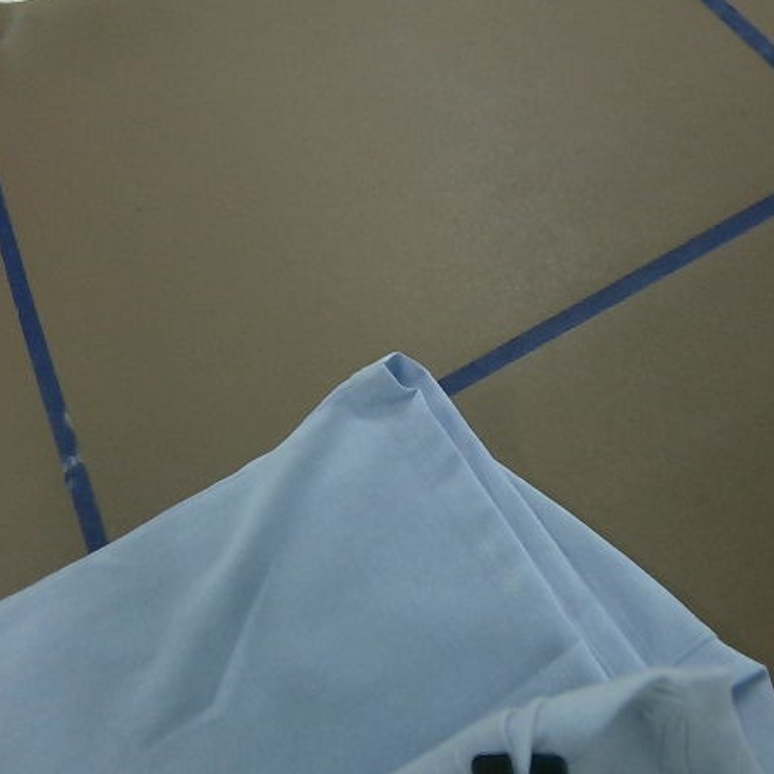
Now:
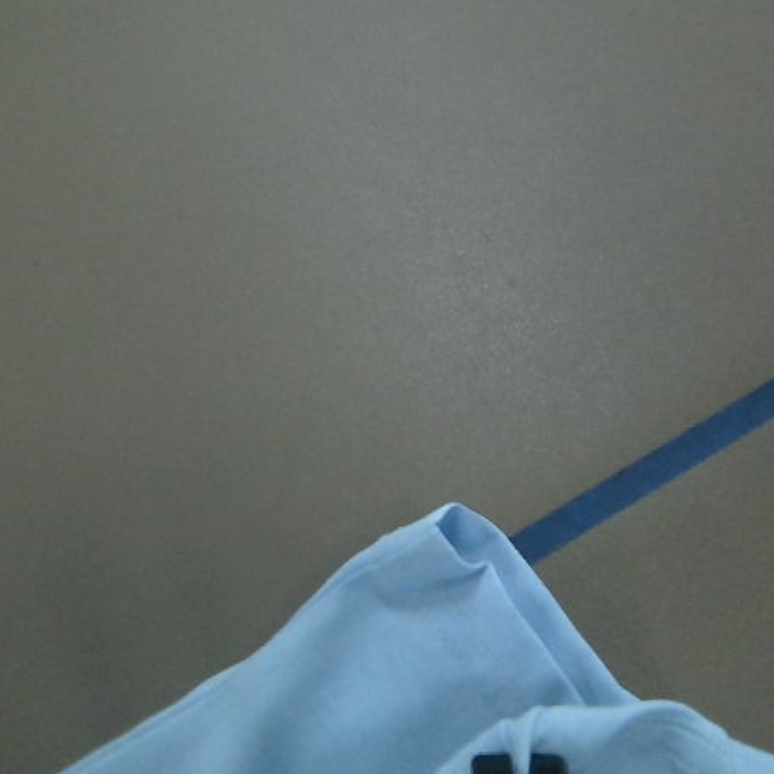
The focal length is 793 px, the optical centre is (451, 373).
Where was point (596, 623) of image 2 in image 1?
[489, 427]
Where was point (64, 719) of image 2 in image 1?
[169, 485]
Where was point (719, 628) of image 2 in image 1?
[564, 430]
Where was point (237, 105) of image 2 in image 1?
[273, 95]
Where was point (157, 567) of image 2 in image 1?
[223, 399]
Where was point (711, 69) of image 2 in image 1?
[607, 66]
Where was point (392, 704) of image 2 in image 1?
[363, 469]
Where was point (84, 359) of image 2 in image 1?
[172, 273]
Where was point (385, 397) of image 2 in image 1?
[368, 295]
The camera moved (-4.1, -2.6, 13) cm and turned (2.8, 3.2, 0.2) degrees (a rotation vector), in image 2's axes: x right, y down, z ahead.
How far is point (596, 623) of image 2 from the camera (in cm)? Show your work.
In image 1: (489, 427)
Lens distortion: small
Corrected for the turn = (489, 427) rotated by (-2.8, -3.2, -0.2) degrees = (445, 466)
Disparity in y = 466 − 623 = -157 px
Pixels from centre = 466 − 373 = 93 px
Depth = (focal length × move down − pixels from centre × move ahead) ÷ disparity = (793 × (-2.6) − 93 × 13) ÷ (-157) = (-2061.8 − 1209) ÷ (-157) = -3270.8 ÷ (-157) = 20.8 cm
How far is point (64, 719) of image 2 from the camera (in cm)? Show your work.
In image 1: (169, 485)
Lens distortion: small
Corrected for the turn = (169, 485) rotated by (-2.8, -3.2, -0.2) degrees = (116, 529)
Disparity in y = 529 − 719 = -190 px
Pixels from centre = 529 − 373 = 156 px
Depth = (focal length × move down − pixels from centre × move ahead) ÷ disparity = (793 × (-2.6) − 156 × 13) ÷ (-190) = (-2061.8 − 2028) ÷ (-190) = -4089.8 ÷ (-190) = 21.5 cm
